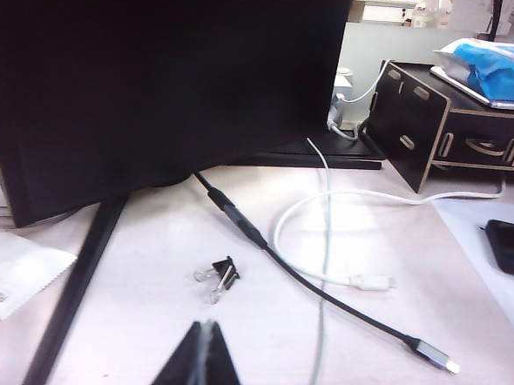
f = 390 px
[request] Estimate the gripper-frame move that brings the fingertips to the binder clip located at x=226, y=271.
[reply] Left 9 mm, then down 140 mm, then forward 176 mm
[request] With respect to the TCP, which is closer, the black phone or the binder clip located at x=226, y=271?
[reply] The binder clip
